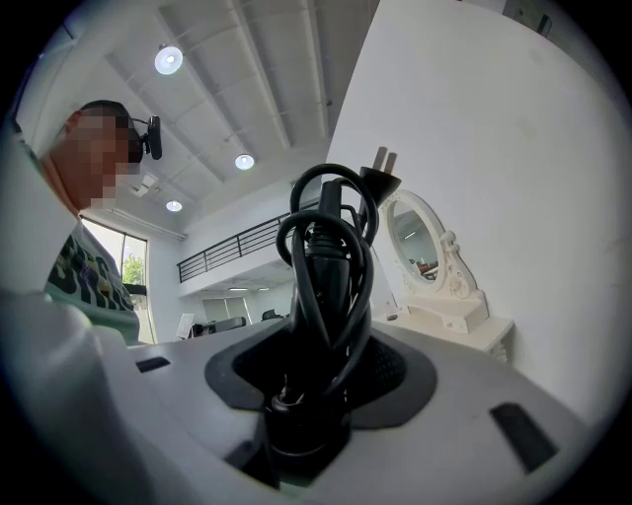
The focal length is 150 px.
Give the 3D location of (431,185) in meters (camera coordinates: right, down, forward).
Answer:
(0.511, -0.290, 0.567)

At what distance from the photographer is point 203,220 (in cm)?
466.5

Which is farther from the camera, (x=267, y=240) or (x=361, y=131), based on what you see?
(x=267, y=240)

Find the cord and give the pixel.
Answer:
(316, 212)

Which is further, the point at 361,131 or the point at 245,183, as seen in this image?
the point at 245,183

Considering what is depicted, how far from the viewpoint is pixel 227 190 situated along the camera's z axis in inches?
189.50

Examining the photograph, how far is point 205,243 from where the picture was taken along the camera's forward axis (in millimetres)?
4444

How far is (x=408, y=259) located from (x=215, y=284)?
5203mm

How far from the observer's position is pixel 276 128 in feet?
12.935

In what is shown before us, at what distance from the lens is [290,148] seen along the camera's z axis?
4.869 meters

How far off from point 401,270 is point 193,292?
588.3 cm

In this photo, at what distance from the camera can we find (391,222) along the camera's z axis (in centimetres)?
108.0

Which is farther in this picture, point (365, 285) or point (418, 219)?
point (418, 219)

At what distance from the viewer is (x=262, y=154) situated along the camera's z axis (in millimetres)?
4602

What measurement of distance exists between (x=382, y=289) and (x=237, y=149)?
550.0 centimetres

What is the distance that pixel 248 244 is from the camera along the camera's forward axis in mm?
4284

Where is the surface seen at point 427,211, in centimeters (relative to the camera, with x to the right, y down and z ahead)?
(53.7, -18.6, 64.8)

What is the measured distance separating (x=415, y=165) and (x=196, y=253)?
244.11 inches
